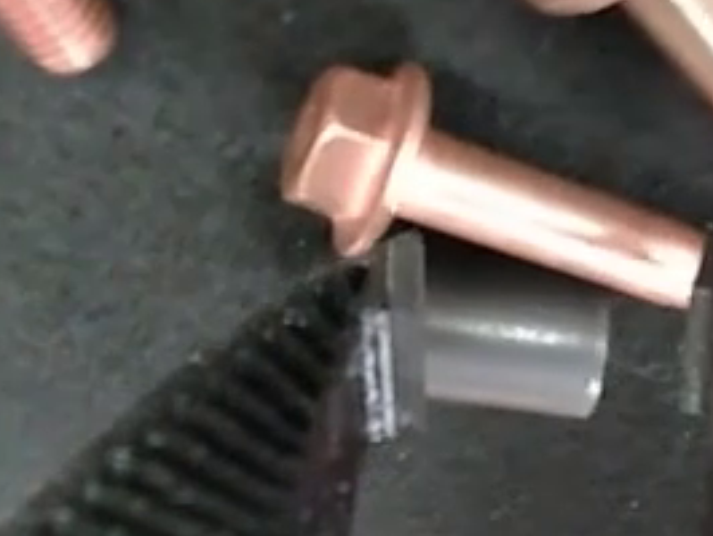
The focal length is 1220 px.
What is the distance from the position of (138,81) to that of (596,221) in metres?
0.054

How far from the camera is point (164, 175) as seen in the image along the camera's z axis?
149 millimetres

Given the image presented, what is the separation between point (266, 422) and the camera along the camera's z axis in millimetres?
106

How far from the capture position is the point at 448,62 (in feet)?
0.416

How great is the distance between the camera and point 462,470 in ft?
0.568

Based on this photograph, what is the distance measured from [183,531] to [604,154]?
0.061 metres

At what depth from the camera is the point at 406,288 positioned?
125 millimetres

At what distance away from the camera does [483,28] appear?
0.402 ft

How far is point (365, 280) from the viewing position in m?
0.126

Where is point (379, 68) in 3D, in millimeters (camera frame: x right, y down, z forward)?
(2, -21, 130)

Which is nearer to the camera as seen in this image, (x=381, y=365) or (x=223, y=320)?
(x=381, y=365)

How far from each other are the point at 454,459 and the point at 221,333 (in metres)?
0.036

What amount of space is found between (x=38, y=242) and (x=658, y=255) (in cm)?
8.0

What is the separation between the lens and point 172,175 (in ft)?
0.488

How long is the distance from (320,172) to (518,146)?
2.2 centimetres

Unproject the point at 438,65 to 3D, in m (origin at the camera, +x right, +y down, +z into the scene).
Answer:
(0.008, -0.021, 0.127)

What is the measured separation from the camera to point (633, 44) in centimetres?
11.9

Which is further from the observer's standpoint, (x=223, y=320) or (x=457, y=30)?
(x=223, y=320)

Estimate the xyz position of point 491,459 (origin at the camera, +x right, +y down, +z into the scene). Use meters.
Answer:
(0.019, 0.026, 0.170)

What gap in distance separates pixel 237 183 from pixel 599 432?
0.057 metres
